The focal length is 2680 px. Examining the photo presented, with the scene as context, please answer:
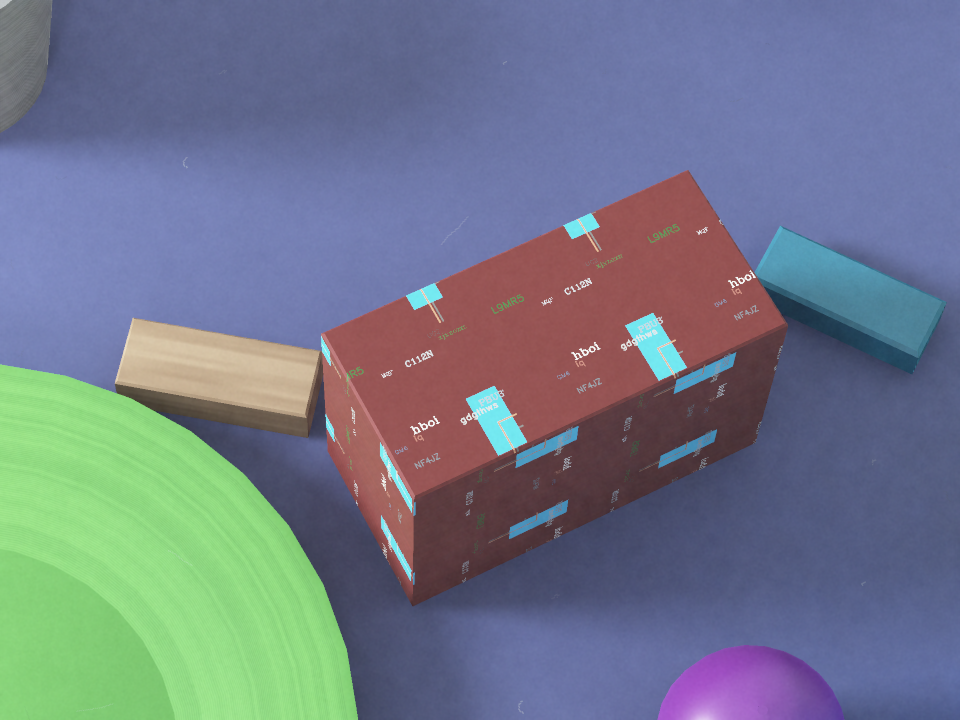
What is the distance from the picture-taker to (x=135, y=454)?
834mm

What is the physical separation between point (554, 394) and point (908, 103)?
217 millimetres

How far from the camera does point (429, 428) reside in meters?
0.769

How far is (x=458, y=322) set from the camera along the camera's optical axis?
2.574ft

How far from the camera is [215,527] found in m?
0.825

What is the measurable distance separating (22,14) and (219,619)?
201 mm

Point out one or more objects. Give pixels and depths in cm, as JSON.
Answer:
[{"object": "box", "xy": [549, 384], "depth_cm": 77.6}]

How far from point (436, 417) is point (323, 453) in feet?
0.310

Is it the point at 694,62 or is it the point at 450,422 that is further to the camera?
the point at 694,62

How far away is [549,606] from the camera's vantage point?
83.5 cm

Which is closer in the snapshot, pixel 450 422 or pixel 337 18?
pixel 450 422

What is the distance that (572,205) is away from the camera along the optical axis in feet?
2.953

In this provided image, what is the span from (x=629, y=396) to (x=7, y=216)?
23.9 cm

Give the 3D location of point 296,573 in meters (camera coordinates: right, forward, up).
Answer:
(-0.056, 0.814, -0.065)

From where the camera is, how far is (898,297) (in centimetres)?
87.1

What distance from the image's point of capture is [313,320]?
878mm

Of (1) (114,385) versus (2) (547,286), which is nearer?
(2) (547,286)

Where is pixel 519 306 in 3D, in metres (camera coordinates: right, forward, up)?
(0.012, 0.788, 0.016)
